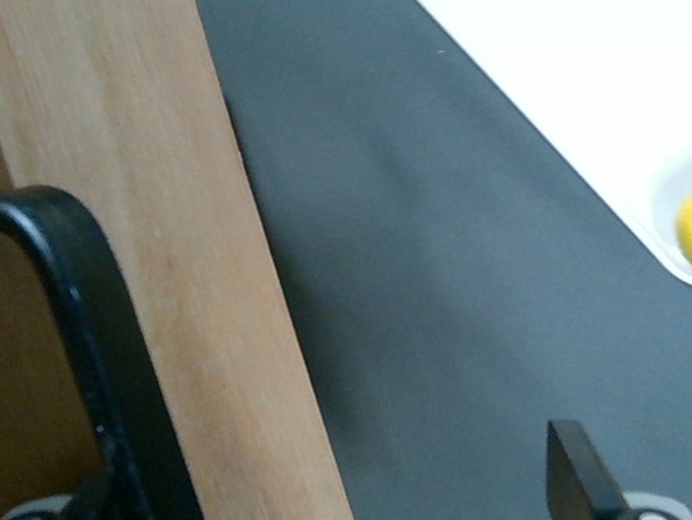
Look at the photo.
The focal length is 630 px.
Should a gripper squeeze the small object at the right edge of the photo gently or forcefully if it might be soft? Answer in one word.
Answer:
Gently
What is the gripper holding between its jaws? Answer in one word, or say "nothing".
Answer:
Nothing
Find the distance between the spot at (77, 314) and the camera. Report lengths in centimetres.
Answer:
11.1
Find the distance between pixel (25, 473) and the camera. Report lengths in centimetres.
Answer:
13.5
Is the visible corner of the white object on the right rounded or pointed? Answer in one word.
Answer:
Rounded
